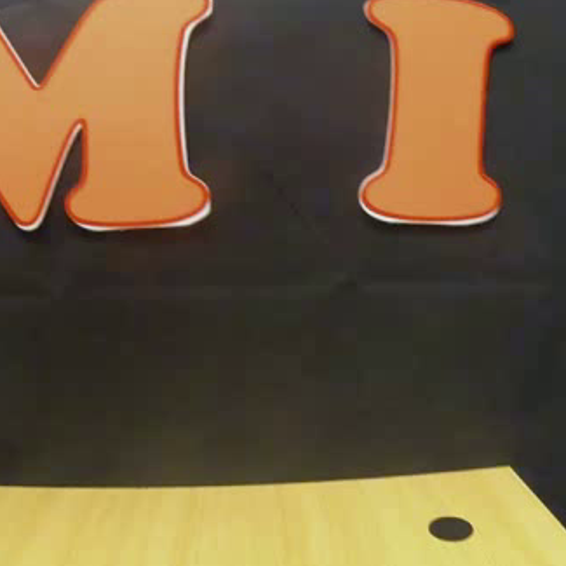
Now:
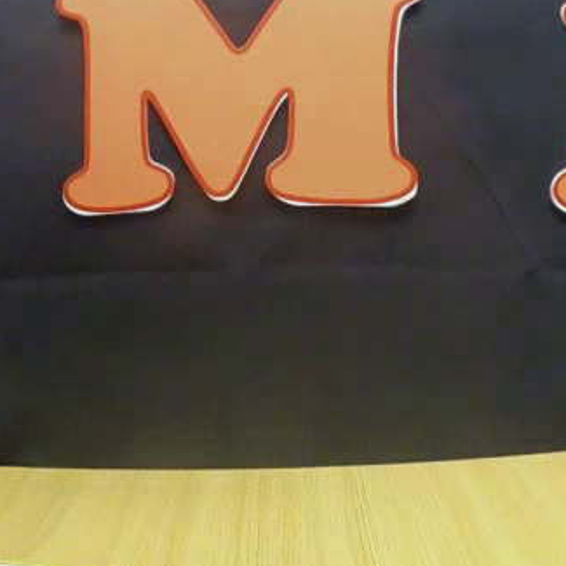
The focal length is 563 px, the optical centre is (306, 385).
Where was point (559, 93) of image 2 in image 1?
[367, 94]
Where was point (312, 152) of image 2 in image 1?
[106, 178]
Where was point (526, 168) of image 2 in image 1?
[331, 175]
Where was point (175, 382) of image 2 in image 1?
[13, 402]
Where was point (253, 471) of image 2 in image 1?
[97, 488]
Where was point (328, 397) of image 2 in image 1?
[154, 416]
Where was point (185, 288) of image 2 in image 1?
[10, 313]
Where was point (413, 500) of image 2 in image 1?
[240, 520]
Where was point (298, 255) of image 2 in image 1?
[108, 276]
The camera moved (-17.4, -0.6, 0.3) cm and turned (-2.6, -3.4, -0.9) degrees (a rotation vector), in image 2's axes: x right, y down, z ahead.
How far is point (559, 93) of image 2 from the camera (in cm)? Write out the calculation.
Match in image 1: (367, 94)
Lens distortion: too large to triangulate
Depth by eye ≈ 48.2 cm
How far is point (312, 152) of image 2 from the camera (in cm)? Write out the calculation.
Match in image 1: (106, 178)
Lens distortion: too large to triangulate
Depth by eye ≈ 51.6 cm
